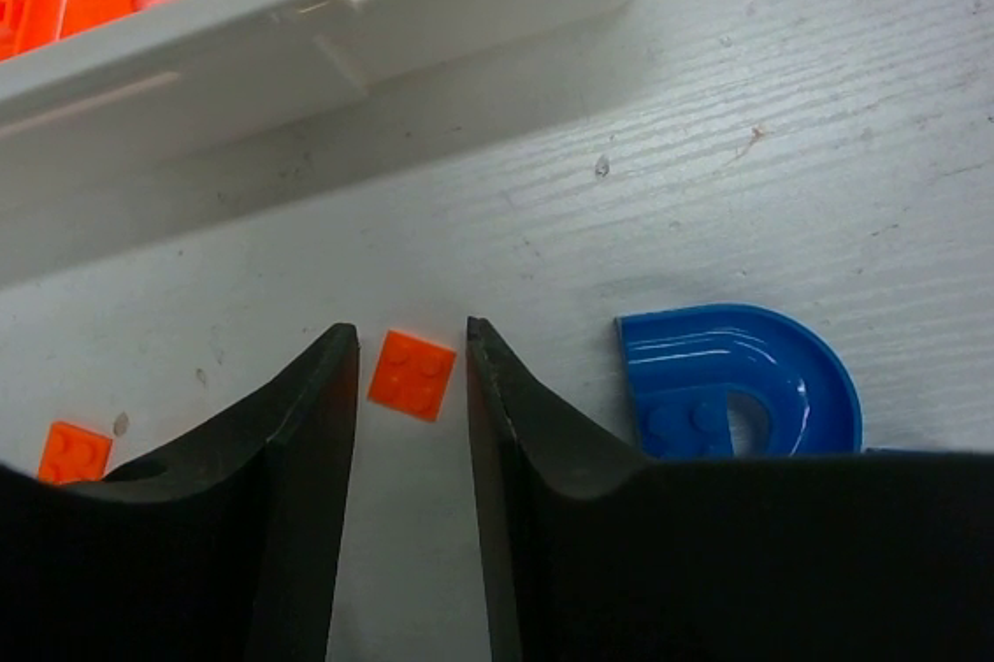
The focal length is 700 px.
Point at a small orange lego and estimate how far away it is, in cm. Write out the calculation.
Pixel: (415, 366)
Edges: (400, 410), (423, 342)
Apparent size = sqrt((423 - 400)**2 + (410 - 342)**2) = 72 px
Actual size ~ 1.6 cm
Depth = focal length * actual size / apparent size = 700 * 1.6 / 72 = 15.6 cm
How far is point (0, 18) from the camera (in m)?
0.161
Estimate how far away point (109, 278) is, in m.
0.173
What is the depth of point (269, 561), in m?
0.072
